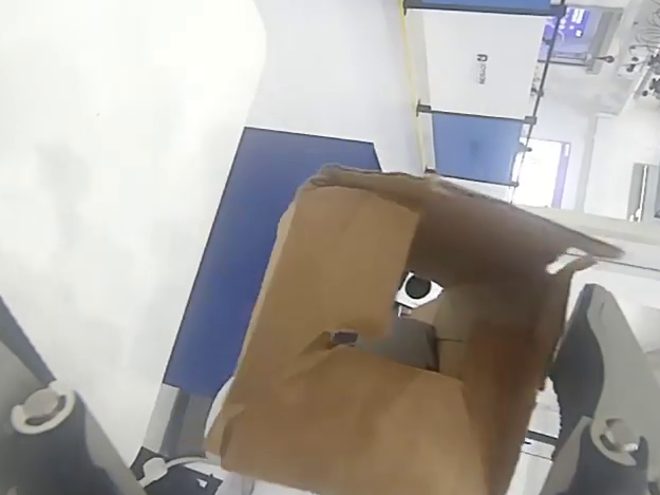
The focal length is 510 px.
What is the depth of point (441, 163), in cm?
574.4
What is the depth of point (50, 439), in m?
0.074
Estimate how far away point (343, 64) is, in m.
2.975
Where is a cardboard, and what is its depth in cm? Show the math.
Position in the image: (343, 421)
Endpoints: (259, 298), (536, 391)
Apparent span = √((536 - 259)² + (391 - 298)²) = 292 px
Real span ≈ 7.3 cm
Distance from the camera = focal length · real span / apparent span = 510 · 7.3 / 292 = 12.8 cm
